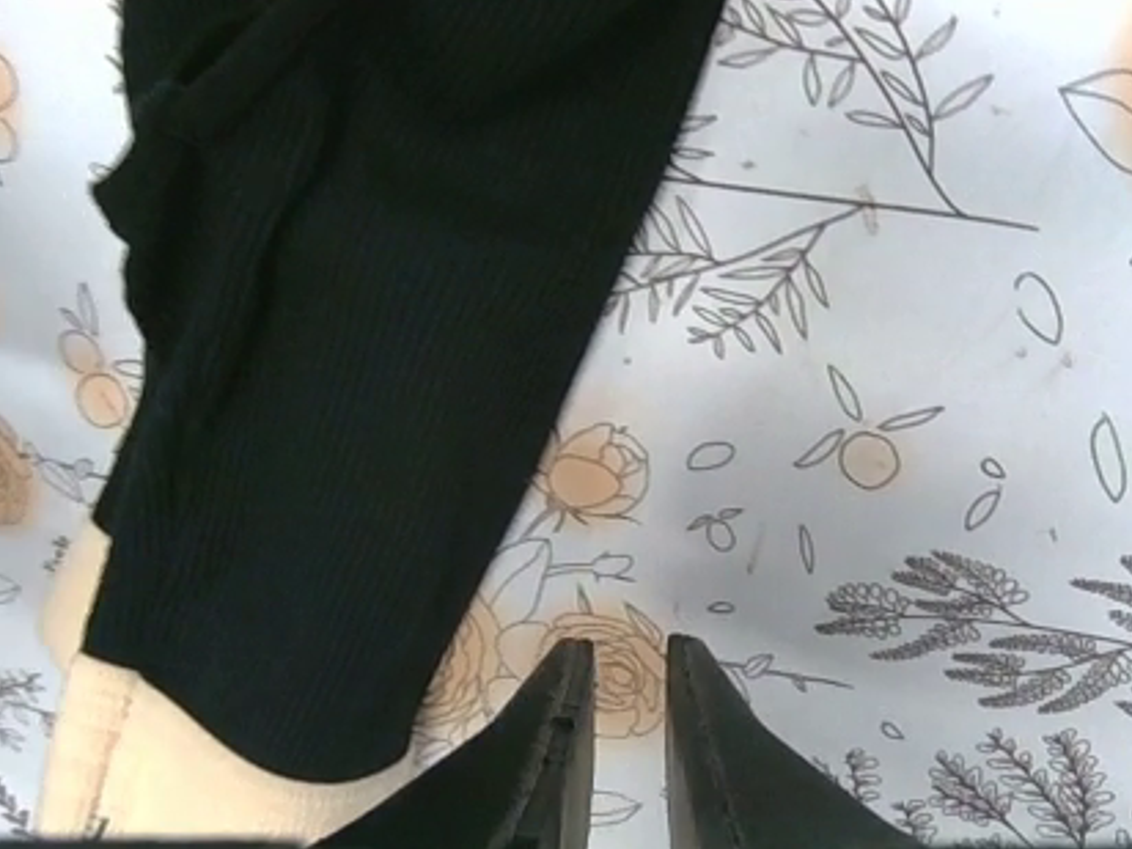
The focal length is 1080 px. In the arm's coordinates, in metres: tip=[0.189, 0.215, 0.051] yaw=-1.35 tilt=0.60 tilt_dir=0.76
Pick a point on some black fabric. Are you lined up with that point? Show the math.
Black fabric: pixel (413, 67)
Going straight down, the gripper lands at: (708, 559)
Offset right in the image ≈ -0.038 m
Offset up in the image ≈ 0.077 m
Image right, in the arm's axes = (cos(yaw), sin(yaw)) = (cos(-1.35), sin(-1.35)) = (0.219, -0.976)
Image up, in the arm's axes = (-sin(yaw), cos(yaw)) = (0.976, 0.219)
Move = offset right × image right + offset up × image up = -0.038 × (0.219, -0.976) + 0.077 × (0.976, 0.219) = (0.067, 0.054) m
Target = tip + move = (0.189, 0.215) + (0.067, 0.054) = (0.256, 0.269) m
Distance to move = √(0.067² + 0.054²) = 0.086 m
Lined up (within 0.02 m)? 0.086 ≥ 0.02, so no
